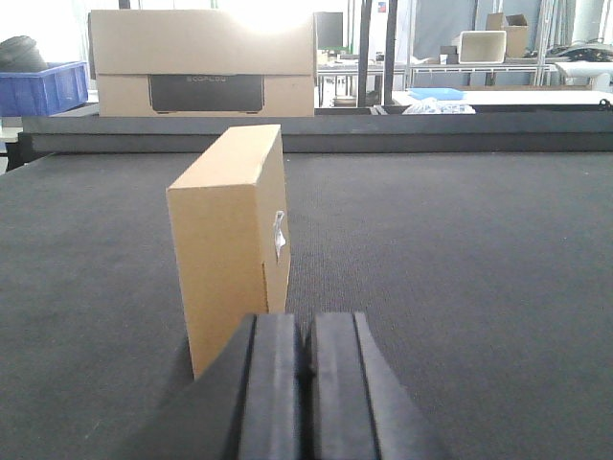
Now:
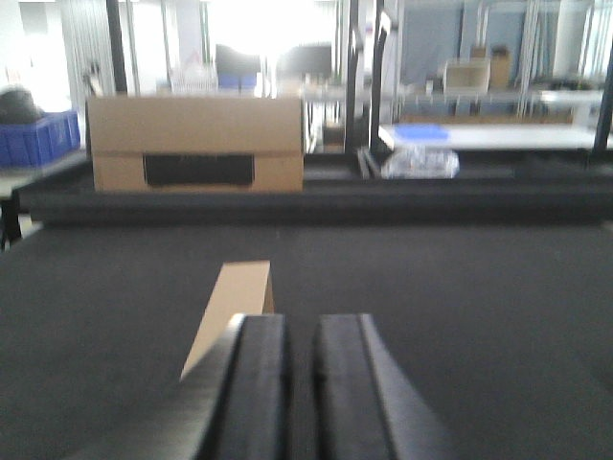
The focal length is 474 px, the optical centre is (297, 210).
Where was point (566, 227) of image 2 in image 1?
[594, 153]
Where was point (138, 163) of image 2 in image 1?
[143, 85]
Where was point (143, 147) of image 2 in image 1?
[148, 65]
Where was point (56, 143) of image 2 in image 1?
[63, 95]
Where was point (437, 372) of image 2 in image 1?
[461, 257]
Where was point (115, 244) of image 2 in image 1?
[120, 166]
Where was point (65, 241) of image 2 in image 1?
[69, 163]
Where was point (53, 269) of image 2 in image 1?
[55, 183]
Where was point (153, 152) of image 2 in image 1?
[159, 71]
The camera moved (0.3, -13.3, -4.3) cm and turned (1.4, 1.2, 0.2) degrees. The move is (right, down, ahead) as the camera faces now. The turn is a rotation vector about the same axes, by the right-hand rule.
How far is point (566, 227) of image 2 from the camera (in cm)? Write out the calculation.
Match in image 1: (594, 153)
Lens distortion: small
Without the rotation = (594, 153) rotated by (-1.4, -1.2, -0.2) degrees = (579, 164)
Shift in y = 164 - 227 = -63 px
Pixels from centre = 164 - 210 = -46 px
Depth = (focal length * move down - pixels from centre * move ahead) / shift = (474 * (-13.3) - (-46) * (-4.3)) / (-63) = (-6304.2 - 197.8) / (-63) = -6502 / (-63) = 103.2 cm
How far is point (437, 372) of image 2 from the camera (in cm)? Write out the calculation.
Match in image 1: (461, 257)
Lens distortion: small
Without the rotation = (461, 257) rotated by (-1.4, -1.2, -0.2) degrees = (451, 268)
Shift in y = 268 - 372 = -104 px
Pixels from centre = 268 - 210 = 58 px
Depth = (focal length * move down - pixels from centre * move ahead) / shift = (474 * (-13.3) - 58 * (-4.3)) / (-104) = (-6304.2 - (-249.4)) / (-104) = -6054.8 / (-104) = 58.2 cm
